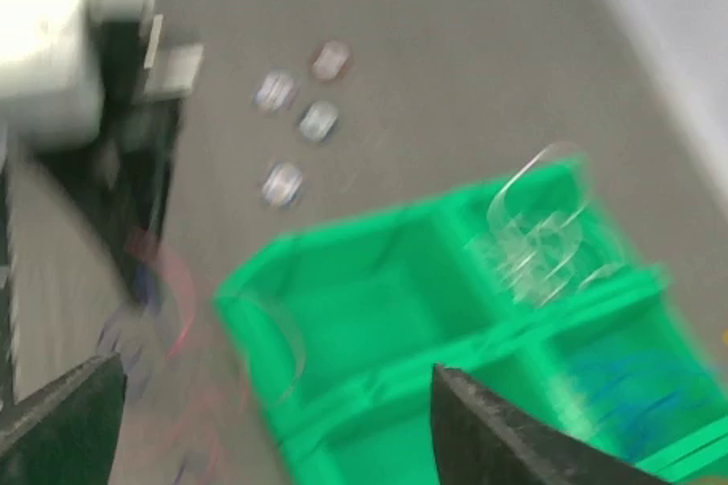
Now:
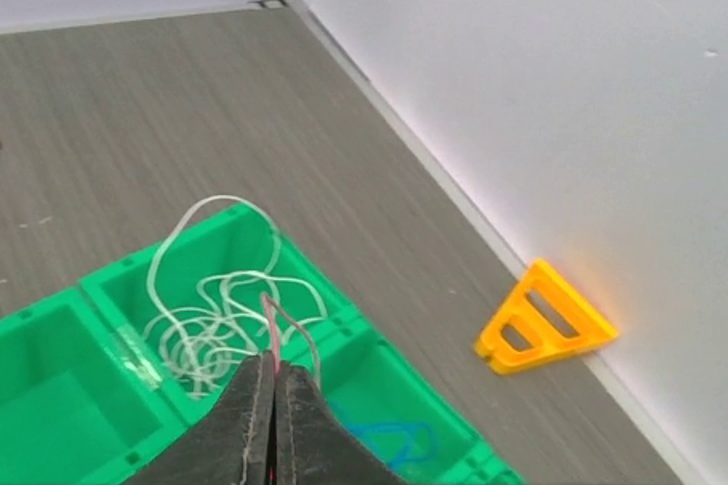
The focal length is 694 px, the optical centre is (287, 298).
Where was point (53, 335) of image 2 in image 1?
[407, 236]
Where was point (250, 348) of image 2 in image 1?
[542, 285]
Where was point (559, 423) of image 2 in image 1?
out of view
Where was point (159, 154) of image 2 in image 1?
[473, 105]
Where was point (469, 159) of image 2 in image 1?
out of view
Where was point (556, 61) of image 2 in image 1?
out of view
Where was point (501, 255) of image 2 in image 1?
out of view
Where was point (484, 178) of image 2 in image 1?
out of view
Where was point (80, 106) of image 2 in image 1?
[410, 51]
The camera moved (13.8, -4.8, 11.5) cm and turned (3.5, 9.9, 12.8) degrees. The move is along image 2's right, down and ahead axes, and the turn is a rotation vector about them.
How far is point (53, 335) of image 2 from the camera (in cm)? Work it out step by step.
Same point in image 1: (407, 236)
Lens distortion: small
With the camera's turn undone = (407, 236) rotated by (-3.5, -9.9, -12.8) degrees = (275, 267)
Disparity in x = 275 - 53 = 222 px
Pixels from centre = 275 - 287 = -12 px
Depth = (focal length * move right - pixels from centre * move ahead) / disparity = (694 * 13.8 - (-12) * 11.5) / 222 = (9577.2 - (-138)) / 222 = 9715.2 / 222 = 43.8 cm
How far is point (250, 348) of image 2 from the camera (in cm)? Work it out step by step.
Same point in image 1: (542, 285)
Lens distortion: small
With the camera's turn undone = (542, 285) rotated by (-3.5, -9.9, -12.8) degrees = (409, 286)
Disparity in x = 409 - 250 = 159 px
Pixels from centre = 409 - 287 = 122 px
Depth = (focal length * move right - pixels from centre * move ahead) / disparity = (694 * 13.8 - 122 * 11.5) / 159 = (9577.2 - 1403) / 159 = 8174.2 / 159 = 51.4 cm
